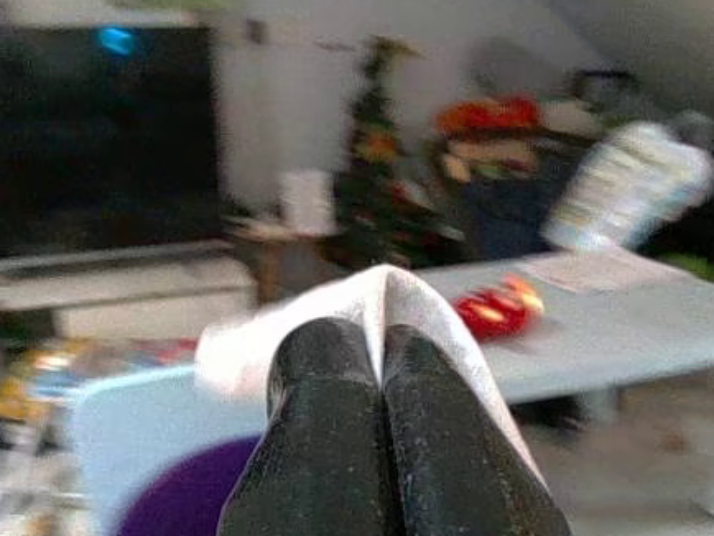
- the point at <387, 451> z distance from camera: 6.8 cm.
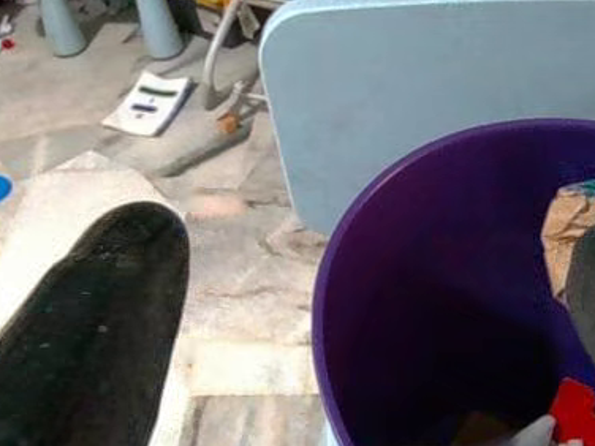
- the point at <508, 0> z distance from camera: 38.2 cm.
